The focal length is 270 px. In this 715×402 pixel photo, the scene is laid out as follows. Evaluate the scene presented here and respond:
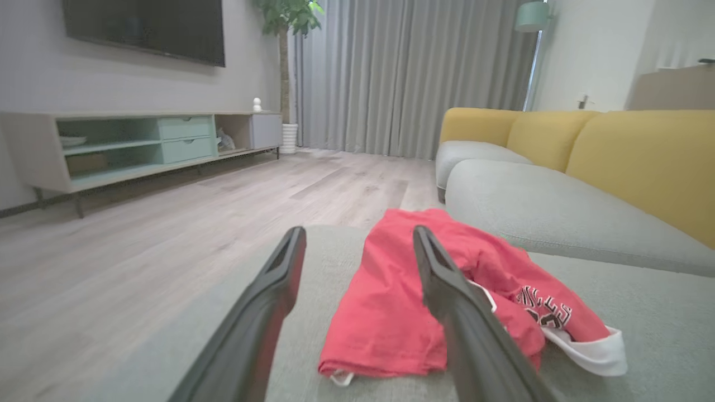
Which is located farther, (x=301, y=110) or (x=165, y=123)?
(x=301, y=110)

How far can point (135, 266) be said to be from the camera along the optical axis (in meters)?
0.97

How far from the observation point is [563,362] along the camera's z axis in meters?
0.23

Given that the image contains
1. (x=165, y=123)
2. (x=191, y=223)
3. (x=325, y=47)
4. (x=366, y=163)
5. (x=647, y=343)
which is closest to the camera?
(x=647, y=343)

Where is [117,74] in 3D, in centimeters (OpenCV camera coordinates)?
(-150.2, -87.0, 162.8)

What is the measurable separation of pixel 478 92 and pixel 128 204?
3.53m

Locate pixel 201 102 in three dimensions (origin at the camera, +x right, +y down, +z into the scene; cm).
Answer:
(-133.3, -95.4, 230.4)

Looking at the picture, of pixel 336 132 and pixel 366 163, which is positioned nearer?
pixel 366 163

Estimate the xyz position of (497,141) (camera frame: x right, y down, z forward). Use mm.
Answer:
(1320, -681, 2556)

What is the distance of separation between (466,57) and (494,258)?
3650mm

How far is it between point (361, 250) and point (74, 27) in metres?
2.00

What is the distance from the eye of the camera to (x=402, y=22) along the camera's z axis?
3.19m

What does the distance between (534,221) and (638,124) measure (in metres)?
0.83

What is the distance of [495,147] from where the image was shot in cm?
220.6

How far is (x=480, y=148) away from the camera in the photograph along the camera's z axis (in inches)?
81.06

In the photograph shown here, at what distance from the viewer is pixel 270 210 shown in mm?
1559

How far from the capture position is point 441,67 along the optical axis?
3.24 meters

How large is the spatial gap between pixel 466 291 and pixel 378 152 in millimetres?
3757

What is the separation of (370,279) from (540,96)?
330.3 centimetres

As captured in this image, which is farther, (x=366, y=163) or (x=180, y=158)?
(x=366, y=163)

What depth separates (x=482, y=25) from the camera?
118.79 inches

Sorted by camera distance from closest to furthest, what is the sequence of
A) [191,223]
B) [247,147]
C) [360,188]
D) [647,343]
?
[647,343] < [191,223] < [360,188] < [247,147]

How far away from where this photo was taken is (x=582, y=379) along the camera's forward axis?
22.1 centimetres
